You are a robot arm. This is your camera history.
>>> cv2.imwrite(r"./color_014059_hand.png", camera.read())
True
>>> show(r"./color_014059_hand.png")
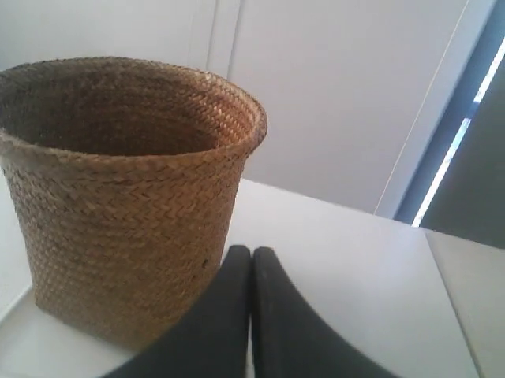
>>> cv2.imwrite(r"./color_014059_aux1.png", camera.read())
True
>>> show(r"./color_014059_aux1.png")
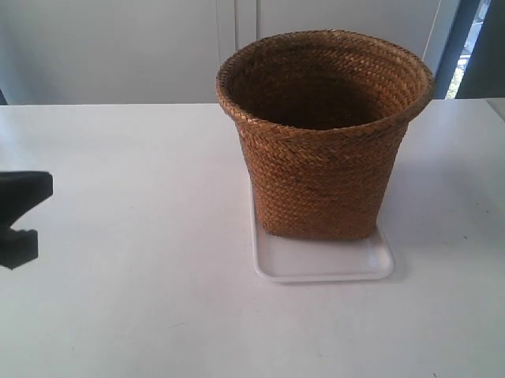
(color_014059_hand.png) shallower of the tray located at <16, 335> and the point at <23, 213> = point at <23, 213>
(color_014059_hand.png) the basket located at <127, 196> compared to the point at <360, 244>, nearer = basket located at <127, 196>
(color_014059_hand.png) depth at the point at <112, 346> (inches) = 15.9
